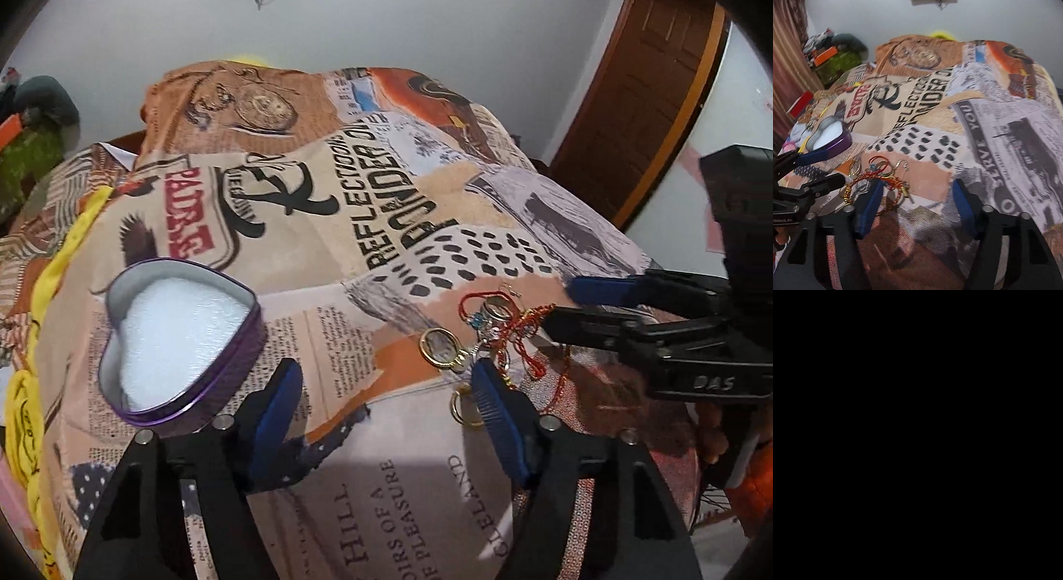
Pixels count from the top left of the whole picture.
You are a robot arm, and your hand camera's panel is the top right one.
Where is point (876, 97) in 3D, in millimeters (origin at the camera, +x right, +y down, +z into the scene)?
(-100, -115, 307)

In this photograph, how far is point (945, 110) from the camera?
189 mm

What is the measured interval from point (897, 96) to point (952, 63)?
360 millimetres

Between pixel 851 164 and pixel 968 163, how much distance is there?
14.4 centimetres

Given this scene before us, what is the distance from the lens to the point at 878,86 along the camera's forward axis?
0.328 metres

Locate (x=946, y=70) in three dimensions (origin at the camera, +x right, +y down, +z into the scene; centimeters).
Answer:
(7.6, -20.1, 32.9)

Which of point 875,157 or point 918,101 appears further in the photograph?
point 918,101

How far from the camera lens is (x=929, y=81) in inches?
11.80

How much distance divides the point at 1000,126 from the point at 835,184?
0.236m

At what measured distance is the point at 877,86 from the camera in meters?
0.330

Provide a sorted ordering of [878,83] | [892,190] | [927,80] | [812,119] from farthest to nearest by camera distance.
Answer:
[812,119] → [878,83] → [927,80] → [892,190]

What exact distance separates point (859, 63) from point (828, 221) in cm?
193.9

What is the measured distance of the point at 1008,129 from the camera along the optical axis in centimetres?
17.9

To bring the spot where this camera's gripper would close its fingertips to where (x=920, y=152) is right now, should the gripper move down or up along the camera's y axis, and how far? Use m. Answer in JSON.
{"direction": "up", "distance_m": 0.031}

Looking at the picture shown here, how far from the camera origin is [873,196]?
0.291ft

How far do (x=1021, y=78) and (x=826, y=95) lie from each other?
1.133 metres

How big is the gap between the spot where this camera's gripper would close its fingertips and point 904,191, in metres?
0.016

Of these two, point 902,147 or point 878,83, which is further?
point 878,83

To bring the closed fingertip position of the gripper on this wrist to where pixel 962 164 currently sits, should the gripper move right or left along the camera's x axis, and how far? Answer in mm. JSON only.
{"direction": "right", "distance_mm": 47}

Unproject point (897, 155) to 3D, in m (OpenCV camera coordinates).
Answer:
(-0.024, 0.012, 0.161)

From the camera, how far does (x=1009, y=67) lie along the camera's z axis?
0.394 metres

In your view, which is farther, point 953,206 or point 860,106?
point 860,106

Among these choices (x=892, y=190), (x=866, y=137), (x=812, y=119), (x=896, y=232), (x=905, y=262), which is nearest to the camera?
(x=905, y=262)

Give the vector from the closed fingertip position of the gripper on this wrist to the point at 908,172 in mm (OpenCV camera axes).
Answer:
(-10, -9, 17)

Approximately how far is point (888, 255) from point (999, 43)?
824 millimetres

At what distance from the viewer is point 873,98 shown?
310 mm

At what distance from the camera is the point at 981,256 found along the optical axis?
4.1cm
